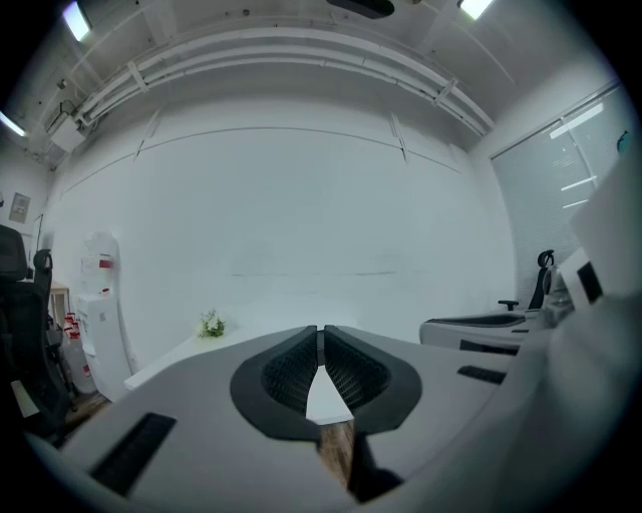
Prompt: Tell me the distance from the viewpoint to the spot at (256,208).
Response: I'd say 32 inches.

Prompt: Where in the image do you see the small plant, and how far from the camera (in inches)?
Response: (212,324), 23 inches

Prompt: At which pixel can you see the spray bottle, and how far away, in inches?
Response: No spray bottle in view, so I can't say.

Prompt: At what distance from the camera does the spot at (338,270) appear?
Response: 34 inches, roughly.

